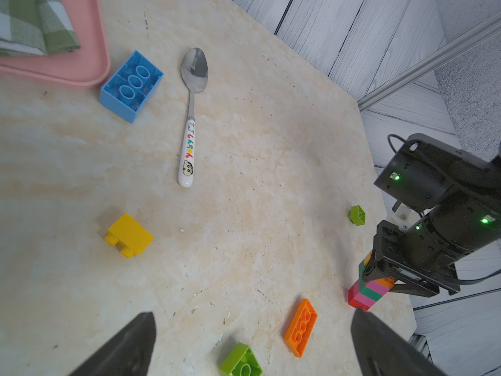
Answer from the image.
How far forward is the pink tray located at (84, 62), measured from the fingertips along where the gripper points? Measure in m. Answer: 0.174 m along the approach axis.
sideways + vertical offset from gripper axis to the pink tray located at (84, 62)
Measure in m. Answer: You'd move 0.158 m left and 0.107 m up.
